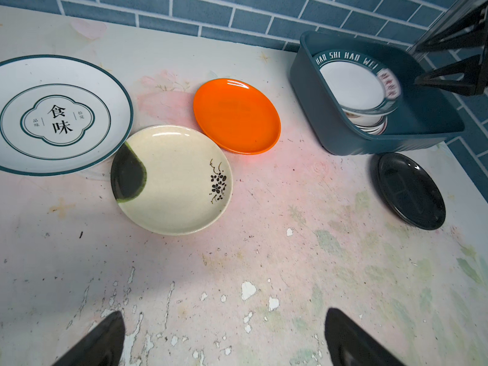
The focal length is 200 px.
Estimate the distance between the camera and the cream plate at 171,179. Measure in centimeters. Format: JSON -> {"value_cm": 27.9}
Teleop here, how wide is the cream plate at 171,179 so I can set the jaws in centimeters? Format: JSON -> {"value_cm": 15.2}
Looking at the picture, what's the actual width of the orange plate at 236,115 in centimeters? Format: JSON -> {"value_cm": 15.3}
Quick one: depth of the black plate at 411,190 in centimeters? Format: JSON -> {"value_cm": 39.6}
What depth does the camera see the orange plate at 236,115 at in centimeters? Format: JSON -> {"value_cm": 35.4}
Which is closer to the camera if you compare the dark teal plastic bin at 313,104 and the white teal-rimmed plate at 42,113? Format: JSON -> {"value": "white teal-rimmed plate"}
